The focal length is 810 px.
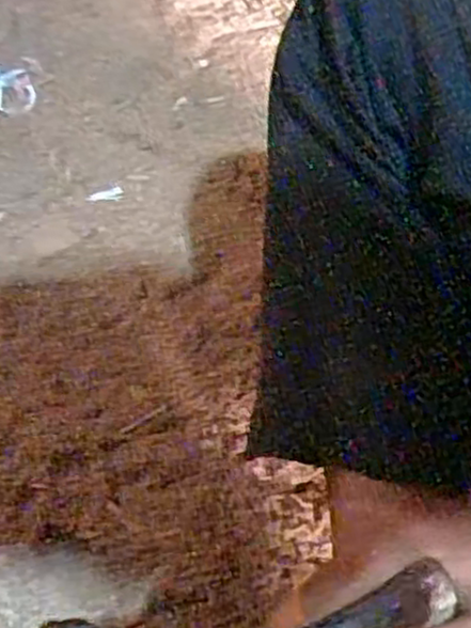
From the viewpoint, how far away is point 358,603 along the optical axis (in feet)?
0.924

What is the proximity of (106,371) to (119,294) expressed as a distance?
0.252ft

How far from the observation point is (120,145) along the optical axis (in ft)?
2.670

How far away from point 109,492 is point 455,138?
0.342m

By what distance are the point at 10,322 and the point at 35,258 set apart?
0.066 metres

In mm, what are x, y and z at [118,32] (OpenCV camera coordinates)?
(-136, -325, 909)

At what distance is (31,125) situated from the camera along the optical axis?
810mm

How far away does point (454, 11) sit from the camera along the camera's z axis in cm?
40.9

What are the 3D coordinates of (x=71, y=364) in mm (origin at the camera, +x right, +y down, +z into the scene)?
(-133, 41, 650)

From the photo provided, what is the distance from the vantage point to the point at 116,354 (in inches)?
25.92

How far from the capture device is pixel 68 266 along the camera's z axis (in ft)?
2.317

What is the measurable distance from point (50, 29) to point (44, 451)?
540mm

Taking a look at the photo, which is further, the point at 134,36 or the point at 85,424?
the point at 134,36

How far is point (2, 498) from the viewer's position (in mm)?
576

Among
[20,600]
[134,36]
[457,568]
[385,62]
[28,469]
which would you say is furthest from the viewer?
[134,36]

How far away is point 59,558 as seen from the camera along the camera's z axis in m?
0.552

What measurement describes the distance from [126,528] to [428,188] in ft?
1.022

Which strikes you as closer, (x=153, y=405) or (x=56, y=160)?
(x=153, y=405)

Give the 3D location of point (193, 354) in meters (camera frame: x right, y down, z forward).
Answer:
(-0.034, 0.032, 0.655)

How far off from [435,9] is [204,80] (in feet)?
1.663

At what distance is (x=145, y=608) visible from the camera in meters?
0.537

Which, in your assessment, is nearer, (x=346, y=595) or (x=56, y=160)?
(x=346, y=595)

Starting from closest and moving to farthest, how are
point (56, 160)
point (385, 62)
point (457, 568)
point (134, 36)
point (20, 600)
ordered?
point (457, 568) < point (385, 62) < point (20, 600) < point (56, 160) < point (134, 36)
